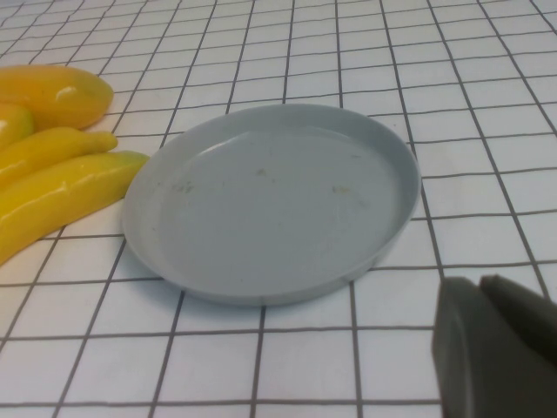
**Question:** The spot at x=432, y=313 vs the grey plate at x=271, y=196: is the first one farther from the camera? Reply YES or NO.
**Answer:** NO

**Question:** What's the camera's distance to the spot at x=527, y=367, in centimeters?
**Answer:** 8.0 cm

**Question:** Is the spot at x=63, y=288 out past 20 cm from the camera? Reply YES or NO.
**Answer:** YES

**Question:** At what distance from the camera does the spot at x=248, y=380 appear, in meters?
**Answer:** 0.252 m

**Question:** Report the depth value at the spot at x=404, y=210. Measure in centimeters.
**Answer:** 31.3 cm

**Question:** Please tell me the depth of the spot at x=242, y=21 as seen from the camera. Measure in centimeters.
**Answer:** 56.3 cm

